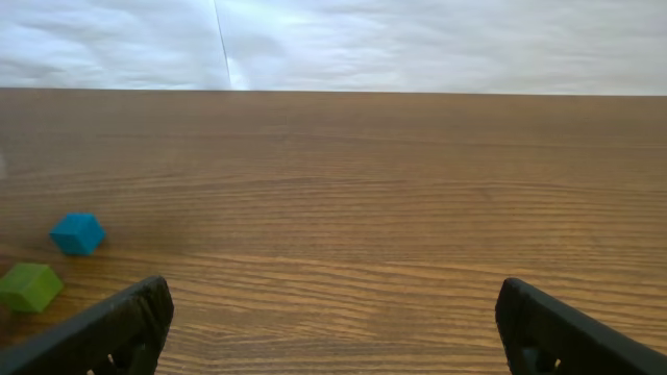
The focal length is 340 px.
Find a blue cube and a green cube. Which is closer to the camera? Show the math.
Blue cube: at (77, 233), depth ≈ 30.0 cm
Green cube: at (31, 284), depth ≈ 25.2 cm
Compare the depths: 25.2 < 30.0
Closer to the camera: green cube
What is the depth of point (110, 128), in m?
0.508
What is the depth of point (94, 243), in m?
0.315
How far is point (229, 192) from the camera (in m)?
0.383
